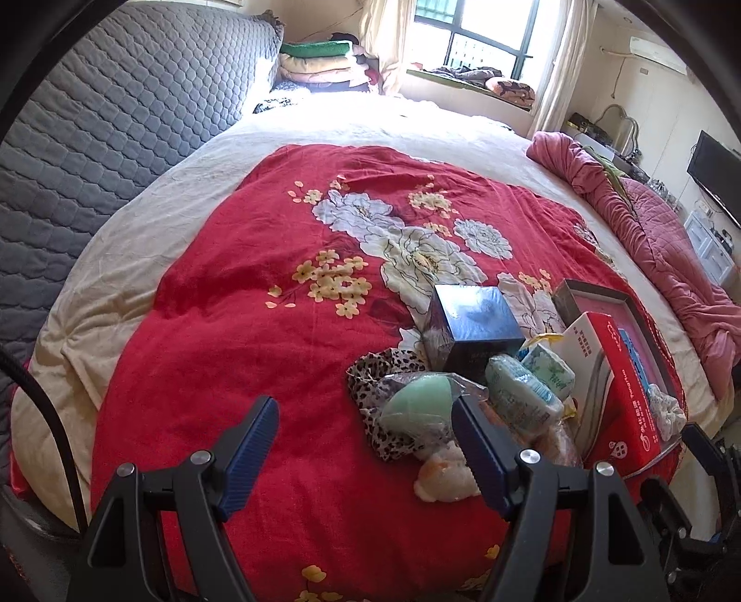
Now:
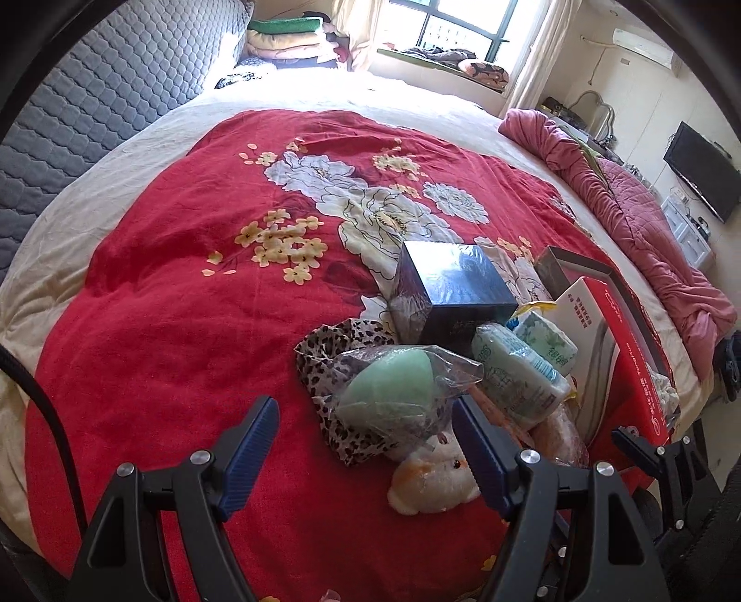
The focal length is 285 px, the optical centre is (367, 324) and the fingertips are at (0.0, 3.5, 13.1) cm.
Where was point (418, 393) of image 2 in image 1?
[440, 408]
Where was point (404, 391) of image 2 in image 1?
[430, 405]
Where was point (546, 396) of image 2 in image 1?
[542, 414]
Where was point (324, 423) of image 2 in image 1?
[368, 429]
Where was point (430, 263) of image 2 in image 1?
[455, 305]
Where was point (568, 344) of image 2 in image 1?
[567, 371]
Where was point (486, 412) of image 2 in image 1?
[487, 415]
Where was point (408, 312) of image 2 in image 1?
[437, 344]
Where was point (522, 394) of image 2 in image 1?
[523, 412]
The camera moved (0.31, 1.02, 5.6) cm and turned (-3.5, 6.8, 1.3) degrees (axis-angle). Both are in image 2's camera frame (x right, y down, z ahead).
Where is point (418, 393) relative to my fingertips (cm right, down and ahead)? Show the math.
Same point in image 1: (440, 408)
Lens distortion: too large to triangulate
Estimated depth ≈ 13.9 cm
Right of the camera ≈ 2.6 cm
Down from the camera ≈ 3.5 cm
From the fingertips = (right, down, depth) - fingertips = (2.6, 3.5, 13.9) - (0.0, 3.5, 13.1) = (2.6, 0.0, 0.8) cm
Is that point where the fingertips would close? maybe
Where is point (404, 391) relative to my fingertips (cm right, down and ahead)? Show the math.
Same point in image 1: (430, 405)
Lens distortion: small
With the camera's turn undone = (430, 405) rotated by (3.5, -6.8, -1.3) degrees = (396, 384)
Parallax in x = 396 - 404 = -8 px, too small to triangulate
Estimated depth ≈ 14.0 cm
Right of the camera = (x - centre x) × depth / focal length = (404 - 367) × 14.0 / 285 = 1.8 cm
Down from the camera = (y - centre y) × depth / focal length = (391 - 324) × 14.0 / 285 = 3.3 cm
From the fingertips = (right, down, depth) - fingertips = (1.8, 3.3, 14.0) - (0.0, 3.5, 13.1) = (1.8, -0.2, 0.9) cm
Is that point where the fingertips would close? maybe
